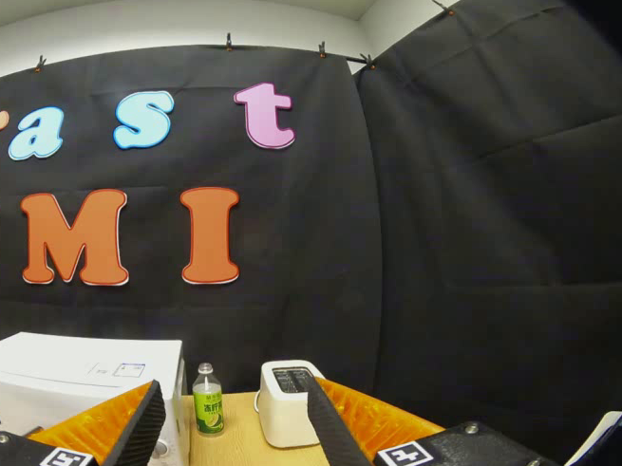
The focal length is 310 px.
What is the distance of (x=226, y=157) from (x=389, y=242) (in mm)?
596

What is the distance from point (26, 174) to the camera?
0.609 metres

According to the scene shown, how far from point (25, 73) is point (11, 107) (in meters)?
0.197

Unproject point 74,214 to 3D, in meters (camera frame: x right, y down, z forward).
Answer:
(-0.652, -0.068, 0.660)

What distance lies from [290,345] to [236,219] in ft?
1.459

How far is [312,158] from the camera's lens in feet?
3.048

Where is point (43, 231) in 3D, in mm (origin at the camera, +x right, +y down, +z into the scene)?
(-752, -18, 617)

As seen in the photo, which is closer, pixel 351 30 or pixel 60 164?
pixel 60 164

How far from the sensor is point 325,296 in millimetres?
885

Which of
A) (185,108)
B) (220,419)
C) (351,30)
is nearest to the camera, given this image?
(220,419)

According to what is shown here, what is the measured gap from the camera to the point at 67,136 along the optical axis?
0.671m

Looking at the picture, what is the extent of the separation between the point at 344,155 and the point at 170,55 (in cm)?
72.6

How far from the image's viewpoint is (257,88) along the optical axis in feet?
2.960

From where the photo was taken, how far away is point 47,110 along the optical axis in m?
0.645

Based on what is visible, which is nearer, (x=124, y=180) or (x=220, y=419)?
(x=220, y=419)

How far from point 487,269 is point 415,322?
0.296 meters

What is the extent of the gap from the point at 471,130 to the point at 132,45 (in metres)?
1.238

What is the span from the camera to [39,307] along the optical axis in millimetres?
589

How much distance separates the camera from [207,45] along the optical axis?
869 millimetres

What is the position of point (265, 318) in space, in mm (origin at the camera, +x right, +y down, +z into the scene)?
(-121, 274, 819)

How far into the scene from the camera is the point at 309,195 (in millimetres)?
907

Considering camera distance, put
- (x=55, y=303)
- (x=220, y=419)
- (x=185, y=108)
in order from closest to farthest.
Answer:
(x=220, y=419), (x=55, y=303), (x=185, y=108)

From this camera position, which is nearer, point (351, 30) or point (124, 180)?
point (124, 180)
